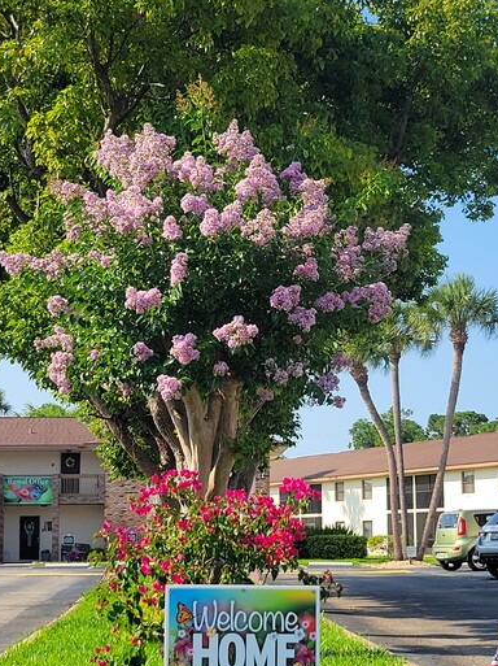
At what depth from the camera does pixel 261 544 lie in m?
8.02

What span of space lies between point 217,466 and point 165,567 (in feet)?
24.2

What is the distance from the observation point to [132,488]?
52724 millimetres

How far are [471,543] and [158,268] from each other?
26109 millimetres

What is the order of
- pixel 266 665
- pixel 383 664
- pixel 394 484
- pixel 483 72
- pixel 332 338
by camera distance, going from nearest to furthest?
pixel 266 665 < pixel 383 664 < pixel 332 338 < pixel 483 72 < pixel 394 484

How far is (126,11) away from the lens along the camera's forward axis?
14542 mm

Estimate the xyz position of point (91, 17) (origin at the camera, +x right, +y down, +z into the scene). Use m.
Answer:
(-1.91, -3.80, 14.37)

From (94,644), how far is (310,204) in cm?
523

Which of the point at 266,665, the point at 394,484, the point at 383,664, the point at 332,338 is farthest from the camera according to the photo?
the point at 394,484

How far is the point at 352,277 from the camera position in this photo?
12.8 m

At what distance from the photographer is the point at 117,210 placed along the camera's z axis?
11.6 metres

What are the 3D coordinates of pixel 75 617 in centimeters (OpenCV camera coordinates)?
(-250, 409, 1650)

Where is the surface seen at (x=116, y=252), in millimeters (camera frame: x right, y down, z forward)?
(-1324, -796, 11655)

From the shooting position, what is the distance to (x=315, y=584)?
8.00 meters

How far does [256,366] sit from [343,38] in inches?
257

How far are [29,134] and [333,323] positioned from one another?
4.93 meters

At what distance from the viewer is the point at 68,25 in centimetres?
1444

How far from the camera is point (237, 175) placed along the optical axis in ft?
39.7

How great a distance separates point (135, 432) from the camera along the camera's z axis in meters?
19.4

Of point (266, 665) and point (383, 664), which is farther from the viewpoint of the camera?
point (383, 664)

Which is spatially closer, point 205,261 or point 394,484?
point 205,261

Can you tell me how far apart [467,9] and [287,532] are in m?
12.2

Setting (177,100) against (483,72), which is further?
(483,72)
